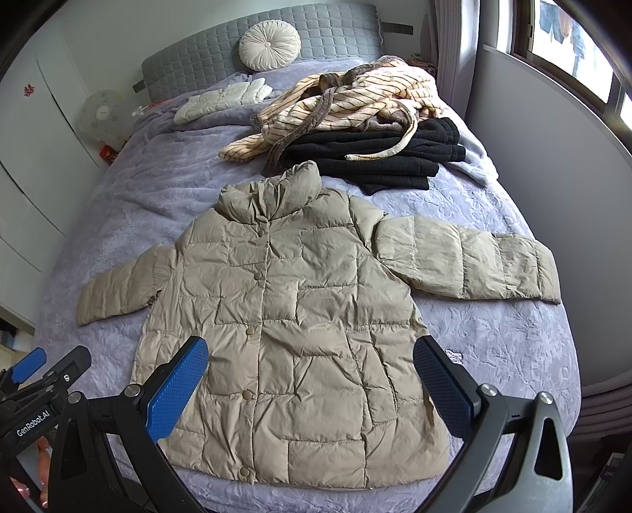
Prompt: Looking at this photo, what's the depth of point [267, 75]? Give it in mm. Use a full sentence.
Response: From the look of it, point [267, 75] is 1002 mm from the camera.

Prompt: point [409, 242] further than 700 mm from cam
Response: no

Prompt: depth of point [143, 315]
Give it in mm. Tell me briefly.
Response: Along the camera's viewing axis, point [143, 315] is 442 mm out.

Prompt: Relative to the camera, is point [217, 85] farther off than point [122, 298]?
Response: yes

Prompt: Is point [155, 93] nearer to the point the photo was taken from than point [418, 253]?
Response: no

